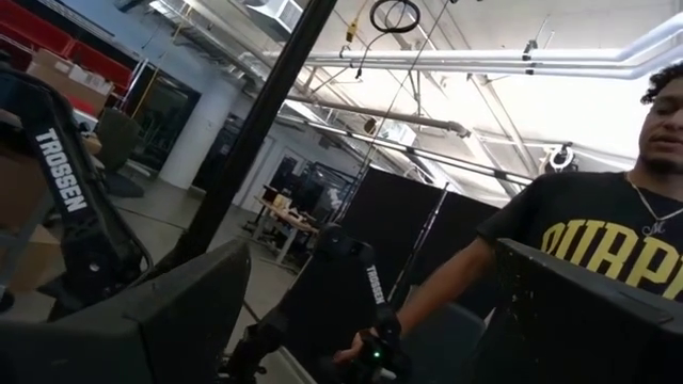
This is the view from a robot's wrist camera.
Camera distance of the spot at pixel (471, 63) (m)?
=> The spot at pixel (471, 63) sits about 3.034 m away.
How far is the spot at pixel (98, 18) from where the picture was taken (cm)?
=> 399.2 cm.
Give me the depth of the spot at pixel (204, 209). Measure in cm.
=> The spot at pixel (204, 209) sits about 59.1 cm away.
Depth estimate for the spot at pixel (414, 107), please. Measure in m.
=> 4.673 m or so.
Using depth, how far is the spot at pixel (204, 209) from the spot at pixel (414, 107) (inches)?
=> ~174.2 in
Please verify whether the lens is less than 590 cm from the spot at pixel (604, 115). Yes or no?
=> Yes
